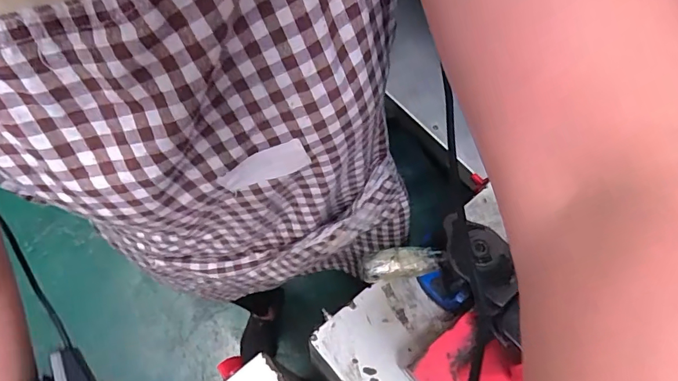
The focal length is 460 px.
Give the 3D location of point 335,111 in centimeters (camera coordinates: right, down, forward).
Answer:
(-0.2, -4.7, 27.3)

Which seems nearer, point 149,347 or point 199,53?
point 199,53

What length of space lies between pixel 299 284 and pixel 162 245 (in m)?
1.04

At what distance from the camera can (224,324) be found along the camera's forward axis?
1.36 meters

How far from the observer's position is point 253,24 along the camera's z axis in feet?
0.76

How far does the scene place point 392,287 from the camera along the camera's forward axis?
21.62 inches

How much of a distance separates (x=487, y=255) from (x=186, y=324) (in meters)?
1.12

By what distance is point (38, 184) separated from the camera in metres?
0.26

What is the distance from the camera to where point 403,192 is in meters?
0.52

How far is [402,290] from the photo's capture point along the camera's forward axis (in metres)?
0.55

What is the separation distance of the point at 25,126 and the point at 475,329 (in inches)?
17.08

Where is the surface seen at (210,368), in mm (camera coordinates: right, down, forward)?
(-371, 513, 1315)

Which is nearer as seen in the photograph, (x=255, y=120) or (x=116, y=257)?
(x=255, y=120)

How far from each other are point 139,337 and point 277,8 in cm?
138.3

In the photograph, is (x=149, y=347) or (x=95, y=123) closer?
(x=95, y=123)

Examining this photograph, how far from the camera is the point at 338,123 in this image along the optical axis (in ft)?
0.93

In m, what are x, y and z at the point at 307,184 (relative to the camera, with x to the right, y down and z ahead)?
(-0.024, -0.005, 0.350)

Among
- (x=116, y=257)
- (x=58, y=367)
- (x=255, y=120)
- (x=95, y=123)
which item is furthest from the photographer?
(x=116, y=257)

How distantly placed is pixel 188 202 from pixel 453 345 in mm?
323

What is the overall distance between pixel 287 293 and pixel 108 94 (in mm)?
1223

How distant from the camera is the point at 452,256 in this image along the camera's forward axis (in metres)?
0.49

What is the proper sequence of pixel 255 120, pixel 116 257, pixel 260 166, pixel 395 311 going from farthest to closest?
pixel 116 257 → pixel 395 311 → pixel 260 166 → pixel 255 120

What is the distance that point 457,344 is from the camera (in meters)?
0.48
